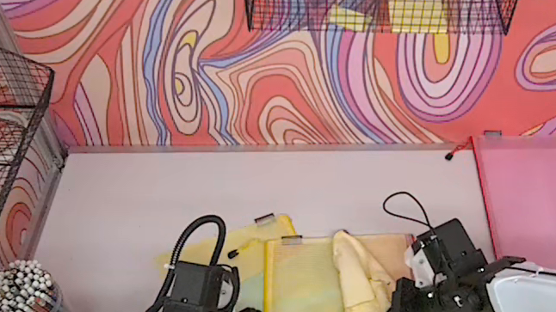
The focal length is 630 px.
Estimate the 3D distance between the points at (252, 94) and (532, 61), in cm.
51.3
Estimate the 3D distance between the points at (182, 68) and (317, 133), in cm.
28.4
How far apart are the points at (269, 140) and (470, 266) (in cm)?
58.0
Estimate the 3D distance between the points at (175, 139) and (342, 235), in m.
0.42
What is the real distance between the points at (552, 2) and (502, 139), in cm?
29.7
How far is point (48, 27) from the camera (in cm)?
106.1
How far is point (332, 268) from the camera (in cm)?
104.0
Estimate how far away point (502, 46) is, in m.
1.11
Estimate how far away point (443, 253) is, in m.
0.82
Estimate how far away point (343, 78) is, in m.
1.16
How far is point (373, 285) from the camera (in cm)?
99.6
